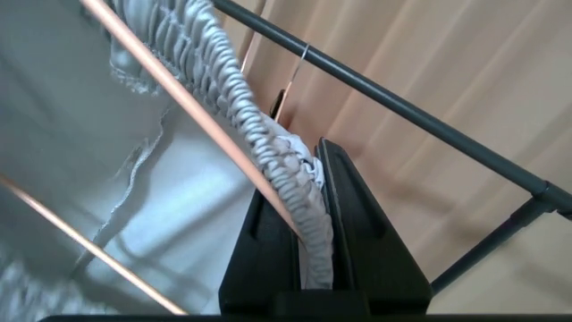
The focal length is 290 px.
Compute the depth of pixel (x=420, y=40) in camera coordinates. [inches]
21.2 inches.
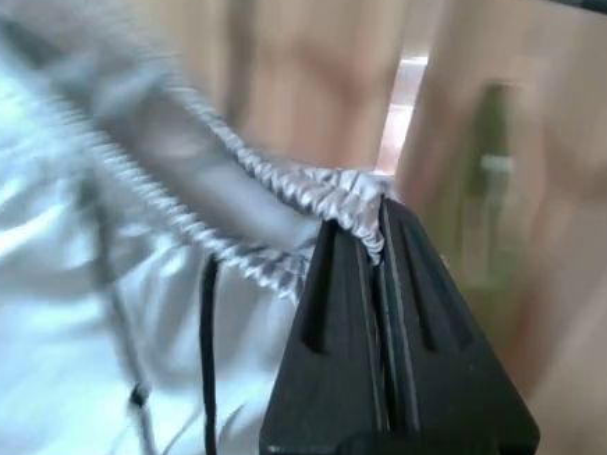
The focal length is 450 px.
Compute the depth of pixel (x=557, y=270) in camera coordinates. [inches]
25.8 inches.
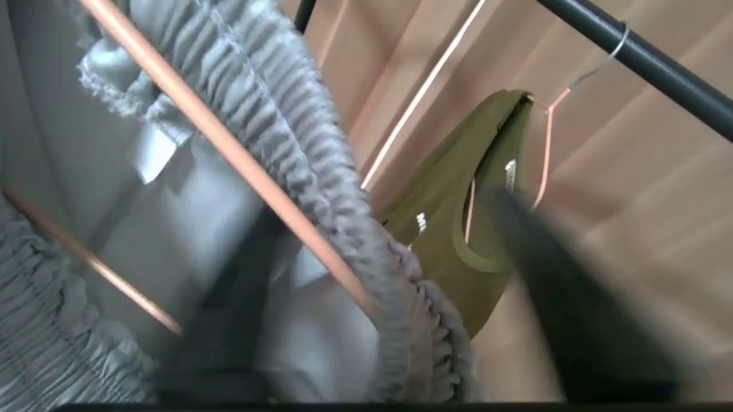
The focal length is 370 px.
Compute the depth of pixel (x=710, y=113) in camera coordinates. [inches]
10.8 inches.
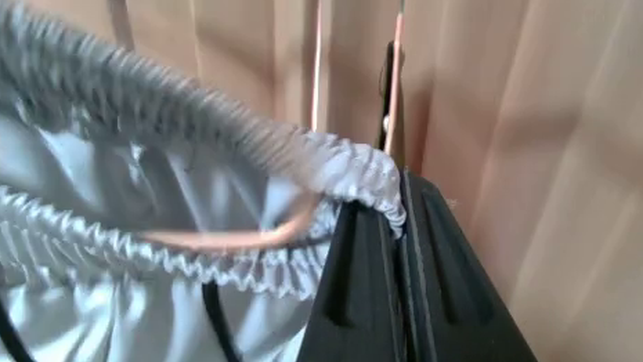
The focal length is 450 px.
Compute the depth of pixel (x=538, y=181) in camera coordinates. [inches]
23.6 inches.
